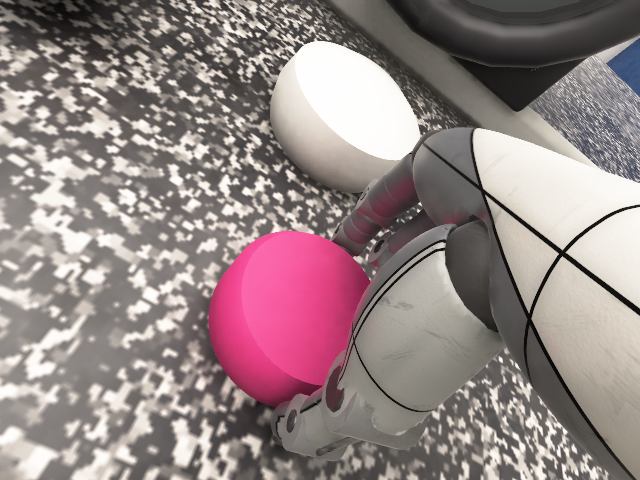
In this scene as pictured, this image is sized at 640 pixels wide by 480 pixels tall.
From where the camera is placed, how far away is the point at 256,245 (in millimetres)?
172

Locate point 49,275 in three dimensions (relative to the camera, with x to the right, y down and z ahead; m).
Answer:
(-0.100, 0.013, 0.149)

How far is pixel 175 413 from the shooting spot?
0.490ft

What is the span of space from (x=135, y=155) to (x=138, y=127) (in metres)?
0.018

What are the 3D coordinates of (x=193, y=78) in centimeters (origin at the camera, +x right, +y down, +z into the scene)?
(-7.4, -9.4, 23.7)

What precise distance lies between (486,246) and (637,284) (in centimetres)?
2.9

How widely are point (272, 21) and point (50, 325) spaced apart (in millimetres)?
267

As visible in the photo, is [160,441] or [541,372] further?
[160,441]

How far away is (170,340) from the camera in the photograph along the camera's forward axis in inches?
6.33

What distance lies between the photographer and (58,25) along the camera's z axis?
0.205 metres

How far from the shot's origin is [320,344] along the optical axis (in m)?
0.163

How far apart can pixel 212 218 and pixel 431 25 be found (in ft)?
0.792

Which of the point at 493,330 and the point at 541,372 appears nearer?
the point at 541,372

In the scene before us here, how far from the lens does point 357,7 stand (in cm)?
36.1

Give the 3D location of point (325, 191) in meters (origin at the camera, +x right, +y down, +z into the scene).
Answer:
(0.003, -0.030, 0.251)

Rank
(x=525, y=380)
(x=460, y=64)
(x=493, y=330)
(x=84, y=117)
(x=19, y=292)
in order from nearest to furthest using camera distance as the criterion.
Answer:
(x=493, y=330) → (x=19, y=292) → (x=84, y=117) → (x=525, y=380) → (x=460, y=64)

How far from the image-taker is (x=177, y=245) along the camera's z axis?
182mm

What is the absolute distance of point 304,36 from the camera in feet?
1.069

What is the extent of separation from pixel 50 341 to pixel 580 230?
158 millimetres

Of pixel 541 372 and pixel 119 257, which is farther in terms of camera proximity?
pixel 119 257

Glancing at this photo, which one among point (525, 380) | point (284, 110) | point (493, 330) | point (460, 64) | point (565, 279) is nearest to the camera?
point (565, 279)

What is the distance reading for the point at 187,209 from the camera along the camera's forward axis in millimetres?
193

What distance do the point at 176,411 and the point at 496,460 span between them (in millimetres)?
174
